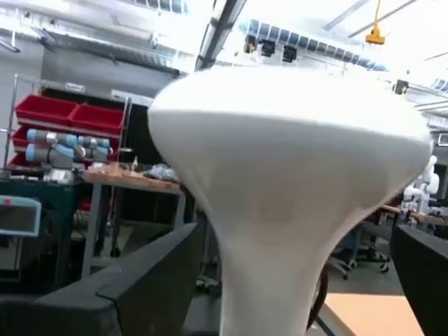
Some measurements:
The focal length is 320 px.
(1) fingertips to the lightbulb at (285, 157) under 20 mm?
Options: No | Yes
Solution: No
